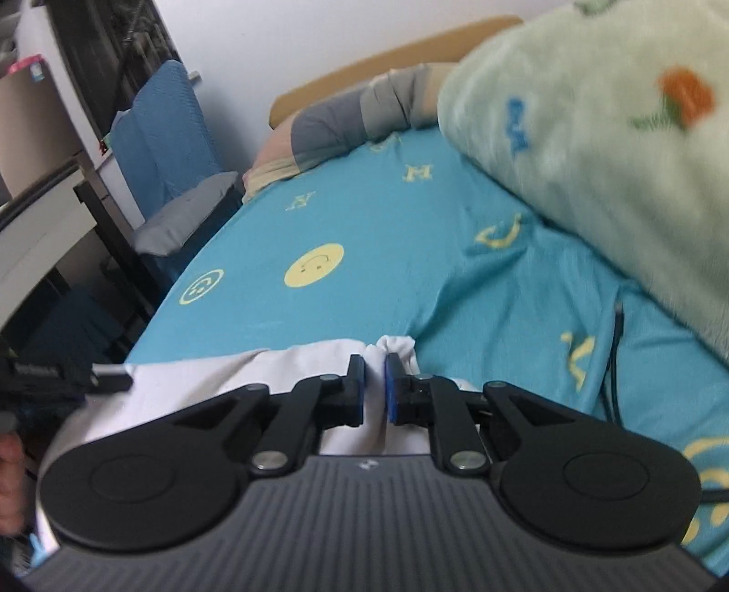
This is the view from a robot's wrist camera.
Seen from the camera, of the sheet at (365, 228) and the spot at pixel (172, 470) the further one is the sheet at (365, 228).
